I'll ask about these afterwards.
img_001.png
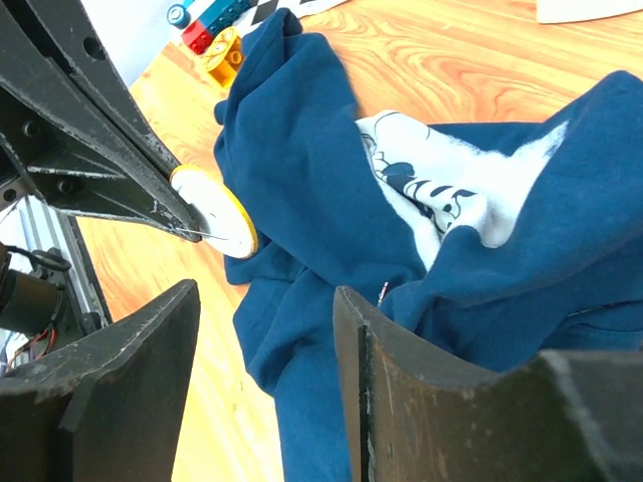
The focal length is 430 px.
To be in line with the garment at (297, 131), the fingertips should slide 0.7 inches to the right.
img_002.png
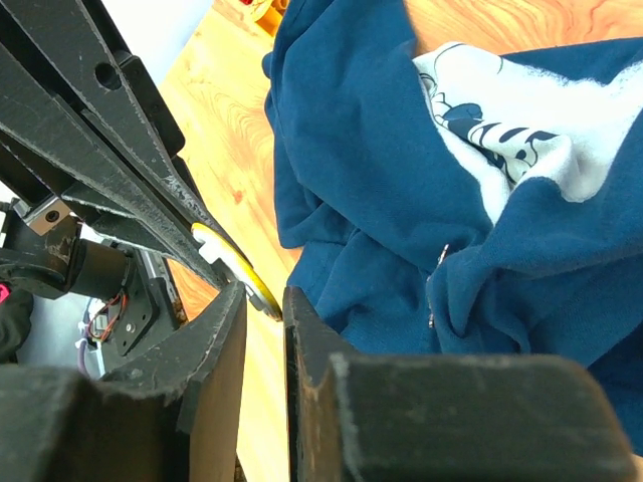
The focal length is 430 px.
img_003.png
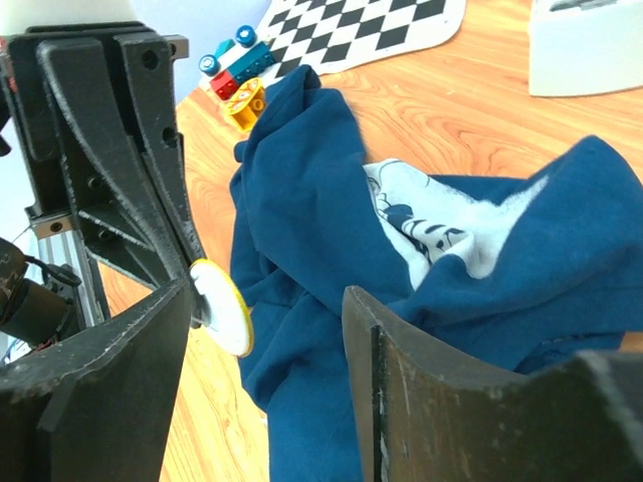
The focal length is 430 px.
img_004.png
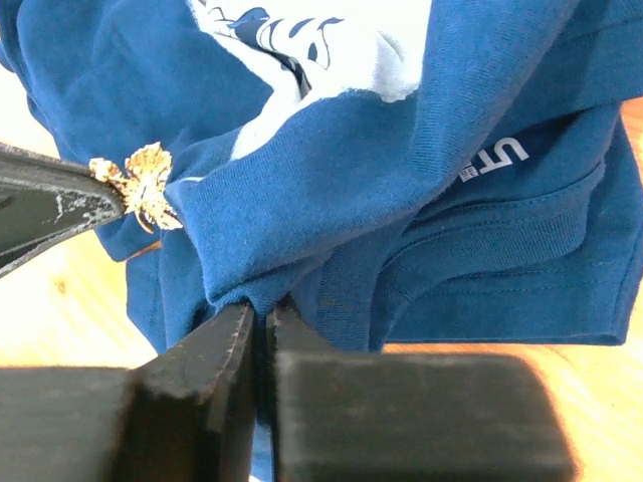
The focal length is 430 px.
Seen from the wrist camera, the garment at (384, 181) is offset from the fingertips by 1.3 inches to the right.
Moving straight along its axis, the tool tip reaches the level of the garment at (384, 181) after 0.2 inches.
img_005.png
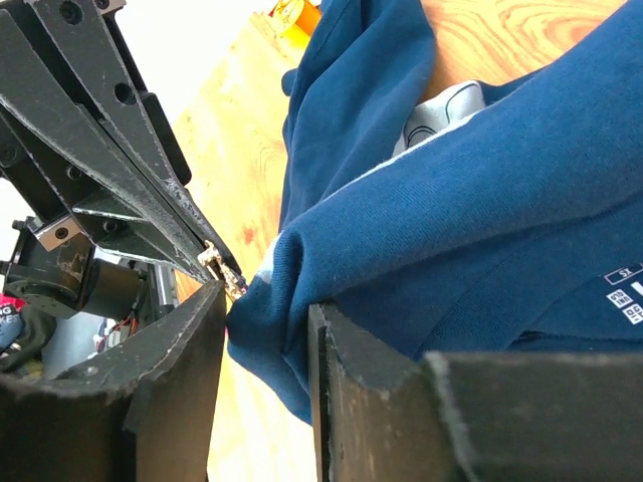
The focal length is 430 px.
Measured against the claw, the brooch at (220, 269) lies left.
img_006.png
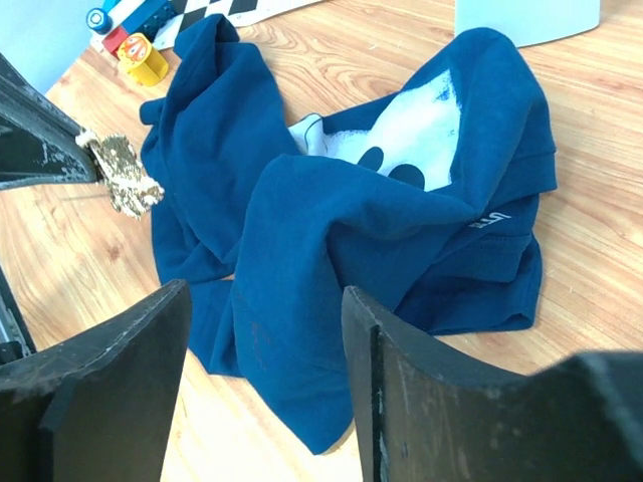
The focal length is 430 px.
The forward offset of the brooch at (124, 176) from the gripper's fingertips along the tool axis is 1.7 inches.
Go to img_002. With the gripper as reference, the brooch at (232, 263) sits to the left.
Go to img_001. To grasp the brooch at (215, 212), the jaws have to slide left.
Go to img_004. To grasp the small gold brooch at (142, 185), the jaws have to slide left.
